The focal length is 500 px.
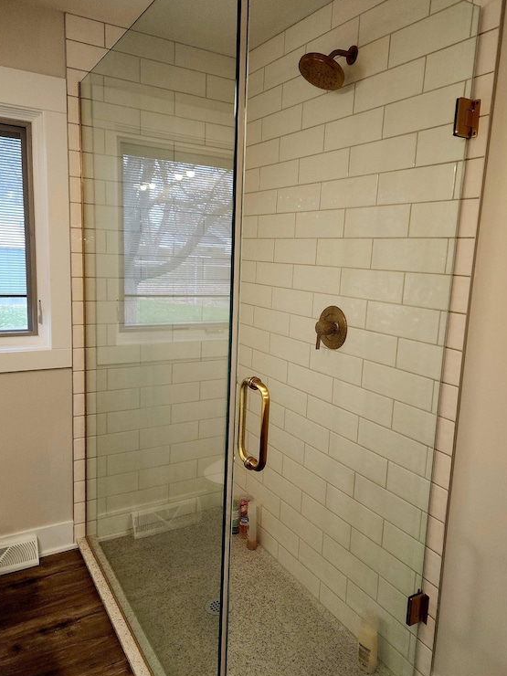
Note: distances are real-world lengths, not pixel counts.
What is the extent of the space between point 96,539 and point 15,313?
3.77ft

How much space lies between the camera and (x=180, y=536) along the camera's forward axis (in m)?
1.47

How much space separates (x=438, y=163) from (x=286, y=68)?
520mm

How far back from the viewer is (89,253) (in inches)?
90.4

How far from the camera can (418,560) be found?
1.63 metres

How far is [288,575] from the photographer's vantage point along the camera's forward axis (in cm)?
190

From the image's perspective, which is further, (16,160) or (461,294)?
(16,160)

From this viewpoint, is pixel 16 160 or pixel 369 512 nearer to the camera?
pixel 369 512

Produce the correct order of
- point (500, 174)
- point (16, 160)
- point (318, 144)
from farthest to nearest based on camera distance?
point (16, 160)
point (318, 144)
point (500, 174)

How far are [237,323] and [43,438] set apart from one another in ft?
5.51

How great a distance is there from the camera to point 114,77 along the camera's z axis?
1.89m

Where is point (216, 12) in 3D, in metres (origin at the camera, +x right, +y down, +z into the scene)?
(-0.08, -0.75, 1.16)

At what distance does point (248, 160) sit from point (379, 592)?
1425 mm

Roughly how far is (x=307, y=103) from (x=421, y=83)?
0.33 meters

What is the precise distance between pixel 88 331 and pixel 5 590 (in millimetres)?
1196

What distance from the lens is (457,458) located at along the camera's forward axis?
1.52m

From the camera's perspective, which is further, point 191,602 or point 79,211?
point 79,211

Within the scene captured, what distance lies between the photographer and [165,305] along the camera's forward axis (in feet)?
4.99

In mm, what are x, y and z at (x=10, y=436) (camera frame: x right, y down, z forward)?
(-1131, 457, 2328)

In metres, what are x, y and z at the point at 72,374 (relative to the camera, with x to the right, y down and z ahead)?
(-0.87, 0.17, 2.41)

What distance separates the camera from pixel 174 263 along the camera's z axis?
1435 millimetres

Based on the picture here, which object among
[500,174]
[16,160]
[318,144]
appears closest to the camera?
[500,174]

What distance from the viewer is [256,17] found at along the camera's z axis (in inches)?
44.9
